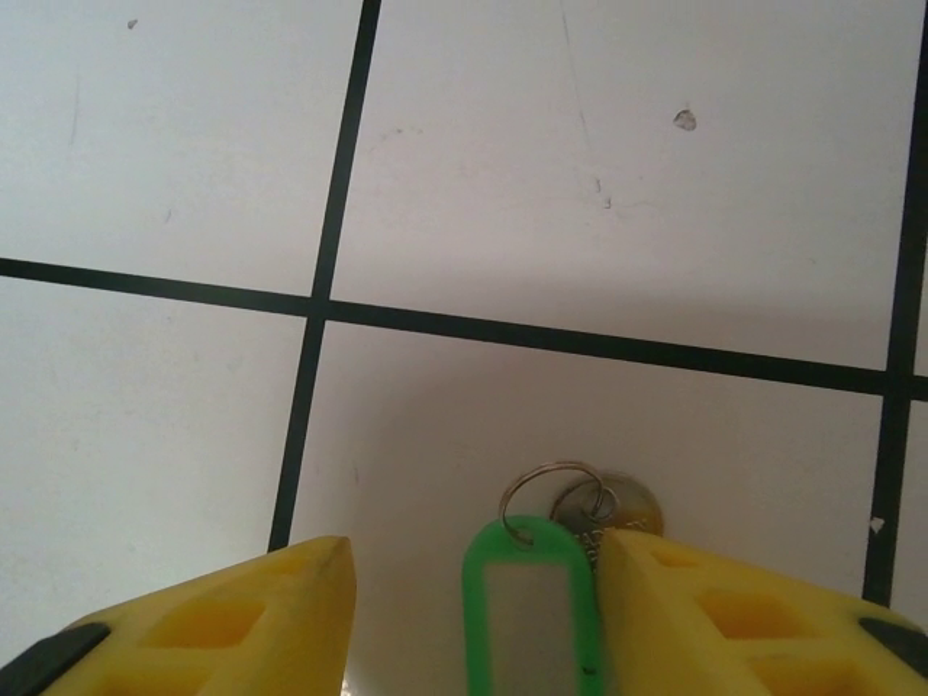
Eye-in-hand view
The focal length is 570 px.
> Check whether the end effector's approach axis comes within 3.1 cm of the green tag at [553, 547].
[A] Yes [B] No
[A]
